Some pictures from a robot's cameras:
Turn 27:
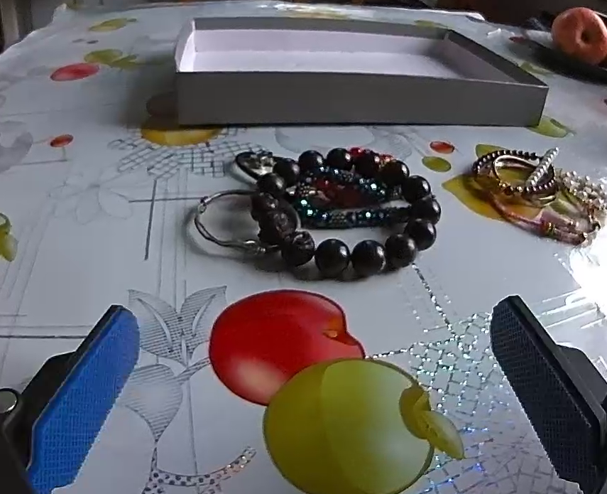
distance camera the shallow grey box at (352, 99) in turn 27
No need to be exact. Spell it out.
Two hundred eighty-two millimetres.
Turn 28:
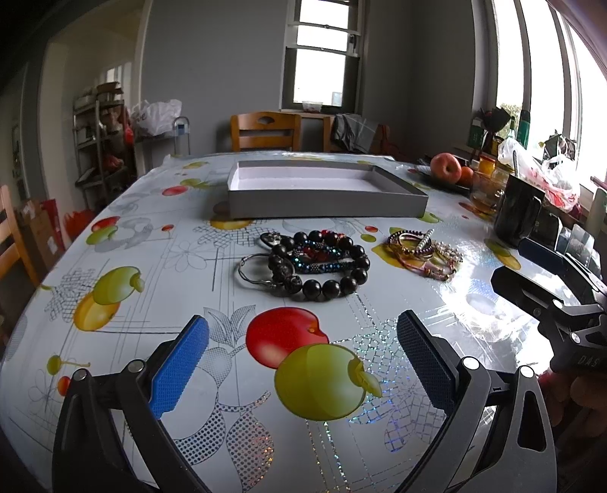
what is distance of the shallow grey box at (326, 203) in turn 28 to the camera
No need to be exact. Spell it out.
Two hundred ninety-three millimetres.
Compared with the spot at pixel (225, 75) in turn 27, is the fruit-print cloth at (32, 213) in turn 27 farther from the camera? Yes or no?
No.
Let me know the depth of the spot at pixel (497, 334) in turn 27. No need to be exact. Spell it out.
One hundred ten millimetres.
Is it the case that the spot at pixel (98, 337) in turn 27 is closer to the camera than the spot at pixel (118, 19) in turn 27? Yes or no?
Yes.
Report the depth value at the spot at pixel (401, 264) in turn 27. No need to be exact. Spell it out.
One hundred eighty-three millimetres.
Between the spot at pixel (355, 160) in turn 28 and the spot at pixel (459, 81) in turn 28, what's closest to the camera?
The spot at pixel (355, 160) in turn 28.
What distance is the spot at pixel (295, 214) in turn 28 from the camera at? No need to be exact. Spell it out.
Two hundred ninety-four millimetres.
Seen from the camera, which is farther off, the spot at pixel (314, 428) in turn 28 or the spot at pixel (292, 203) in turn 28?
The spot at pixel (292, 203) in turn 28.
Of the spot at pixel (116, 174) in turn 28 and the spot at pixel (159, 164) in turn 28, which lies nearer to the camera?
The spot at pixel (159, 164) in turn 28.
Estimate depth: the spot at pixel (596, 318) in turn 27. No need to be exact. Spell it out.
One hundred sixty-four millimetres.
